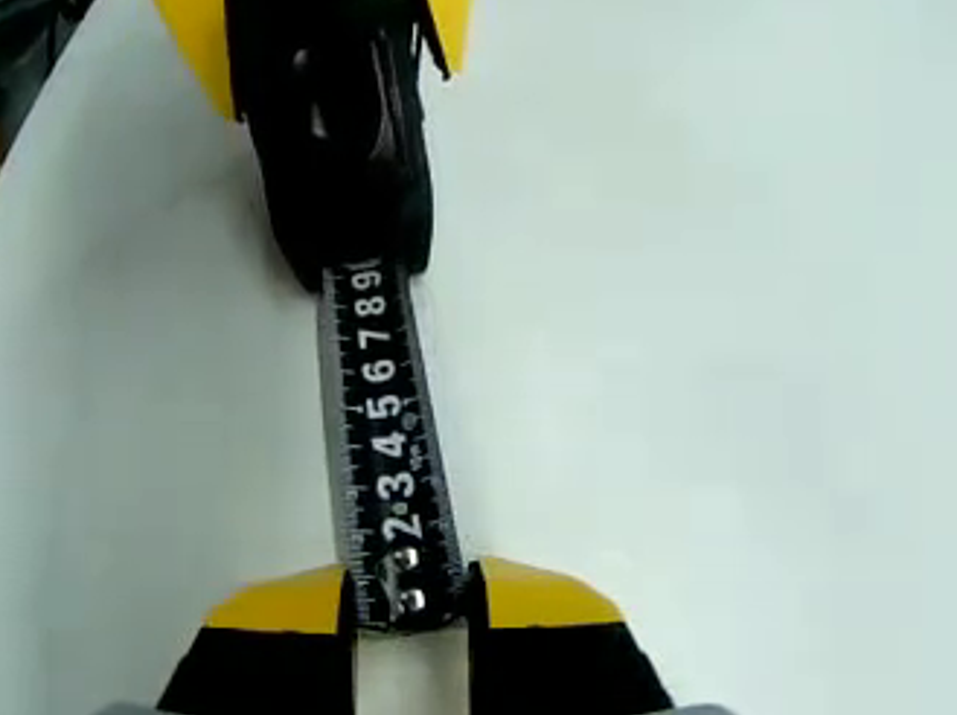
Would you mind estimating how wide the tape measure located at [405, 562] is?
0.025 meters.
